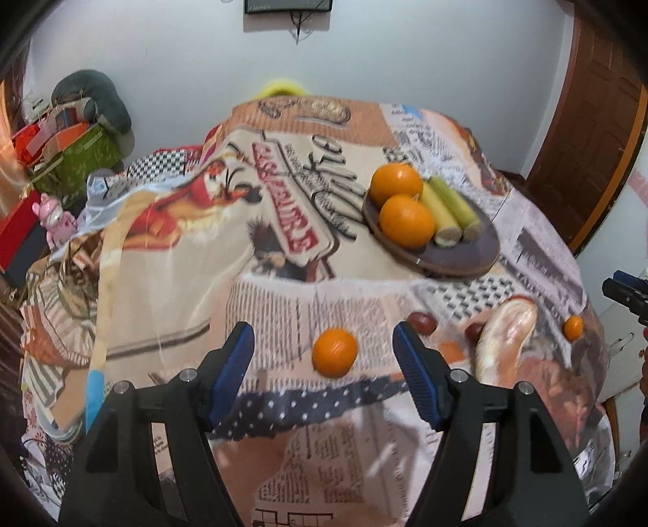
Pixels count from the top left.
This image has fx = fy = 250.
Q1. Is the small orange at (335,353) down or up from the dark round plate at (466,251), going by the image?
A1. down

Q2. Going by the photo, to move the small orange at (335,353) to where the dark round plate at (466,251) is, would you go right or left?
A2. right

Q3. the move from the dark round plate at (466,251) to the newspaper-print cloth at (284,284) in camera left/right, up/down, forward/back?
A3. left: 219 millimetres, down: 34 millimetres and back: 44 millimetres

Q4. If the gripper picked up the dark round plate at (466,251), would it bring it closer to the camera or farther from the camera to place it at the small orange at (335,353)?
A4. closer

Q5. Do you think the small orange at (335,353) is too wide for the gripper fingers if they open to 50 millimetres?
A5. no

